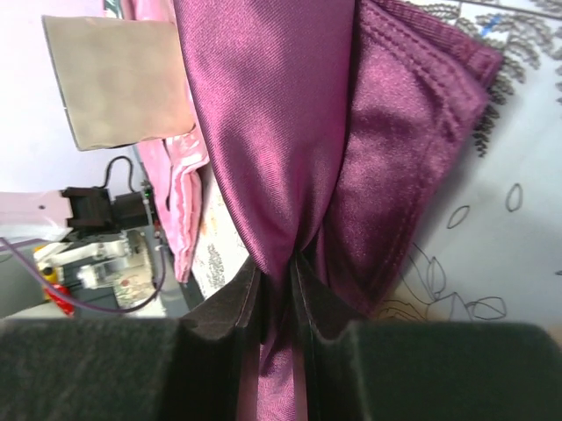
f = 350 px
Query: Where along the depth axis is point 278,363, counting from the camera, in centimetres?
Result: Around 14.1 centimetres
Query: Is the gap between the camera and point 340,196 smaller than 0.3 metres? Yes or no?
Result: Yes
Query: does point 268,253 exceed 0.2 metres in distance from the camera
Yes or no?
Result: No
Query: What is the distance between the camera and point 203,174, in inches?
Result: Around 11.4 inches
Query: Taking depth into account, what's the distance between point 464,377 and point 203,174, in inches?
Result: Around 10.8 inches
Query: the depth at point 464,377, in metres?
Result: Around 0.030 metres
